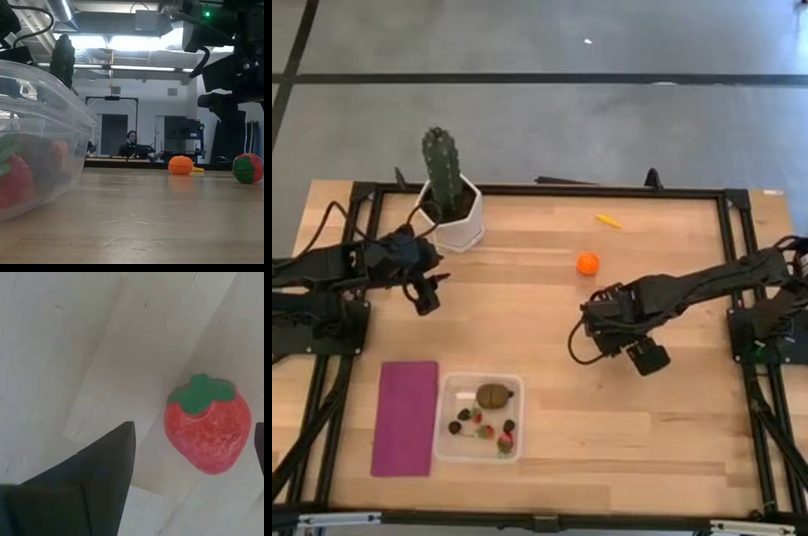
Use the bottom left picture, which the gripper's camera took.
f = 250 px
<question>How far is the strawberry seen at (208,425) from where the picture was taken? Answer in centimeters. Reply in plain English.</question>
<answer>The camera sees the strawberry seen at (208,425) at a depth of 11.0 centimeters.</answer>
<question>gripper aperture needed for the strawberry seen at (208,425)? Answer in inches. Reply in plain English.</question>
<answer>The true width of the strawberry seen at (208,425) is 1.7 inches.</answer>
